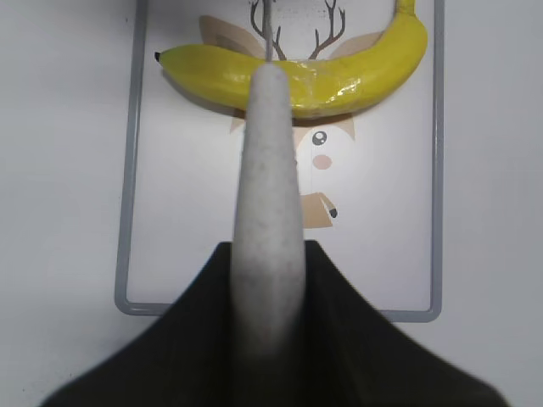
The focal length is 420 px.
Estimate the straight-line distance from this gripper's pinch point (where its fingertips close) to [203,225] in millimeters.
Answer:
171

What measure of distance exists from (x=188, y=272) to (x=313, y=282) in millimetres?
203

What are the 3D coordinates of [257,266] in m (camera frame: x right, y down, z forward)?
(-0.003, 0.017, 0.092)

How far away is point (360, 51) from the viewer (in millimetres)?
280

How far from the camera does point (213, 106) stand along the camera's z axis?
29.3 cm

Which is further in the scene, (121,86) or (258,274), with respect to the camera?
(121,86)

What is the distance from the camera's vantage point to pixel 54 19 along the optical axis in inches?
11.64

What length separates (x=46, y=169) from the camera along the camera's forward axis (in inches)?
11.30

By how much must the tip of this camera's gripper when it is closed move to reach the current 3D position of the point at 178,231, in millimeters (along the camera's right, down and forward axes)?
(-63, 5, 163)

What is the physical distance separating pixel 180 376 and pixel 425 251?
26.0cm

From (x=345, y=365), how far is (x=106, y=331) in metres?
0.258

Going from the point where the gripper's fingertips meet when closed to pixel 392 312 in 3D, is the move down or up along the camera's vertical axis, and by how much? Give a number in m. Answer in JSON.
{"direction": "down", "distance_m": 0.060}

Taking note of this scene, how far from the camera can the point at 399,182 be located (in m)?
0.296

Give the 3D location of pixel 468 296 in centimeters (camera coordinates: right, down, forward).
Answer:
(13.8, 7.6, 29.5)

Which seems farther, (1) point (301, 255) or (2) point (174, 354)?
(1) point (301, 255)

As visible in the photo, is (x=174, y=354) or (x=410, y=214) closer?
(x=174, y=354)

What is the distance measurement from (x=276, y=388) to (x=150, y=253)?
21.4 centimetres

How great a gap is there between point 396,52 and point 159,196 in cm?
18.6

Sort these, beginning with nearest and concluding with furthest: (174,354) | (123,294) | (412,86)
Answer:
(174,354) → (123,294) → (412,86)

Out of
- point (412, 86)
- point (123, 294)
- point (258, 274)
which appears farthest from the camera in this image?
point (412, 86)

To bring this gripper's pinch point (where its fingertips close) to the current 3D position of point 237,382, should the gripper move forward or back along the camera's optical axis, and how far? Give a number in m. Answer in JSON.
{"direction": "back", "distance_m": 0.033}

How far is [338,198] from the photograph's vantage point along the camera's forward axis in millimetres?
292

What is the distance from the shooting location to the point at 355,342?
0.071 meters

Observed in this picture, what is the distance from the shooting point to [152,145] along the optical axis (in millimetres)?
289

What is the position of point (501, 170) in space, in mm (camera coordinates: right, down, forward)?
(165, -13, 304)

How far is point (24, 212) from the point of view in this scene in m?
0.284

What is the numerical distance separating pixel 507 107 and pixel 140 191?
27.0 cm
